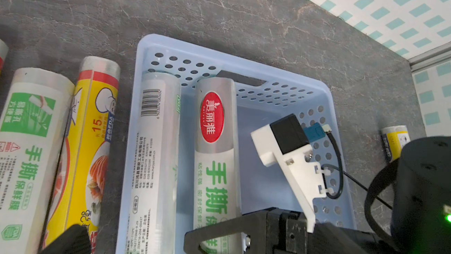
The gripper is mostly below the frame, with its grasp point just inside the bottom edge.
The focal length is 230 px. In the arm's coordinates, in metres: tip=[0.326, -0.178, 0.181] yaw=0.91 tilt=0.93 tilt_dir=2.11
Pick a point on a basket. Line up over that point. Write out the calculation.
Basket: at (276, 92)
Going straight down, the gripper lands at: (134, 221)
Offset right in the picture ≈ 0.172 m
Offset up in the picture ≈ 0.142 m
Picture right, in the arm's axes = (cos(yaw), sin(yaw)) = (cos(0.91), sin(0.91)) = (0.614, 0.790)
Picture up, in the arm's axes = (-sin(yaw), cos(yaw)) = (-0.790, 0.614)
Move = offset right × picture right + offset up × picture up = 0.172 × (0.614, 0.790) + 0.142 × (-0.790, 0.614) = (-0.007, 0.223) m
New position = tip + move = (0.326, -0.178) + (-0.007, 0.223) = (0.319, 0.045) m
Distance to move = √((-0.007)² + 0.223²) = 0.223 m
Lined up before moving (within 0.02 m)? 0.223 ≥ 0.02, so no
